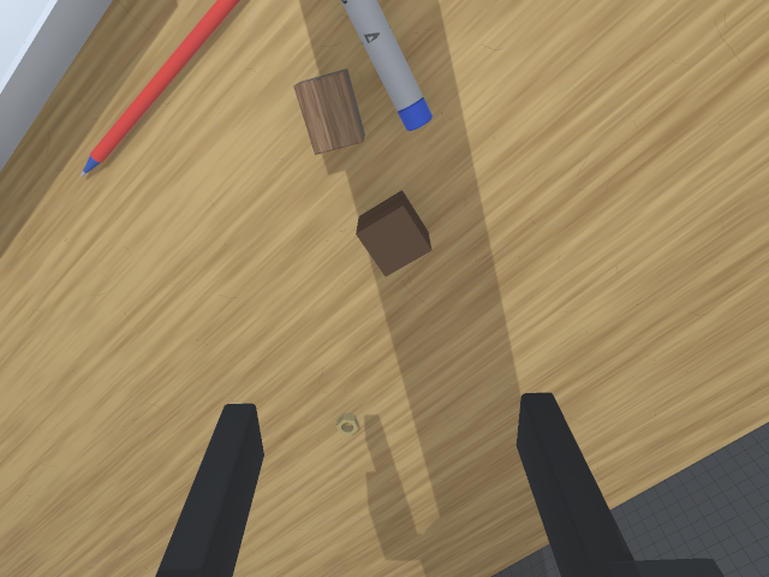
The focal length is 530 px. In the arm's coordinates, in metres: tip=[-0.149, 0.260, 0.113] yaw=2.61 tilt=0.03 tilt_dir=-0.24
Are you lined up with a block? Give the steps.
Block: at (393, 233)
Where the gripper would land: (389, 248)
Offset right in the image ≈ 0.002 m
Offset up in the image ≈ 0.008 m
Image right, in the arm's axes = (cos(yaw), sin(yaw)) = (cos(2.61), sin(2.61)) = (-0.862, 0.507)
Image up, in the arm's axes = (-sin(yaw), cos(yaw)) = (-0.507, -0.862)
Move = offset right × image right + offset up × image up = 0.002 × (-0.862, 0.507) + 0.008 × (-0.507, -0.862) = (-0.006, -0.006) m
Target = tip + move = (-0.149, 0.260) + (-0.006, -0.006) = (-0.155, 0.254) m
Distance to move = √((-0.006)² + (-0.006)²) = 0.008 m
Lined up (within 0.02 m)? 0.008 < 0.02, so yes
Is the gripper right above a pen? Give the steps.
Pen: at (160, 81)
Where the gripper would land: (389, 248)
Offset right in the image ≈ -0.110 m
Offset up in the image ≈ 0.083 m
Image right, in the arm's axes = (cos(yaw), sin(yaw)) = (cos(2.61), sin(2.61)) = (-0.862, 0.507)
Image up, in the arm's axes = (-sin(yaw), cos(yaw)) = (-0.507, -0.862)
Move = offset right × image right + offset up × image up = -0.110 × (-0.862, 0.507) + 0.083 × (-0.507, -0.862) = (0.053, -0.127) m
Target = tip + move = (-0.149, 0.260) + (0.053, -0.127) = (-0.096, 0.133) m
Distance to move = √(0.053² + (-0.127)²) = 0.138 m
Lined up (within 0.02 m)? 0.138 ≥ 0.02, so no
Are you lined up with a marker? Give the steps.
Marker: at (388, 61)
Where the gripper would land: (389, 248)
Offset right in the image ≈ 0.002 m
Offset up in the image ≈ 0.088 m
Image right, in the arm's axes = (cos(yaw), sin(yaw)) = (cos(2.61), sin(2.61)) = (-0.862, 0.507)
Image up, in the arm's axes = (-sin(yaw), cos(yaw)) = (-0.507, -0.862)
Move = offset right × image right + offset up × image up = 0.002 × (-0.862, 0.507) + 0.088 × (-0.507, -0.862) = (-0.046, -0.075) m
Target = tip + move = (-0.149, 0.260) + (-0.046, -0.075) = (-0.195, 0.185) m
Distance to move = √((-0.046)² + (-0.075)²) = 0.088 m
Lined up (within 0.02 m)? 0.088 ≥ 0.02, so no
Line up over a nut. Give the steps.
Nut: at (347, 420)
Where the gripper would land: (389, 248)
Offset right in the image ≈ -0.032 m
Offset up in the image ≈ -0.131 m
Image right, in the arm's axes = (cos(yaw), sin(yaw)) = (cos(2.61), sin(2.61)) = (-0.862, 0.507)
Image up, in the arm's axes = (-sin(yaw), cos(yaw)) = (-0.507, -0.862)
Move = offset right × image right + offset up × image up = -0.032 × (-0.862, 0.507) + (-0.131) × (-0.507, -0.862) = (0.094, 0.097) m
Target = tip + move = (-0.149, 0.260) + (0.094, 0.097) = (-0.055, 0.357) m
Distance to move = √(0.094² + 0.097²) = 0.135 m
Lined up to begin with (within 0.02 m)? 0.135 ≥ 0.02, so no
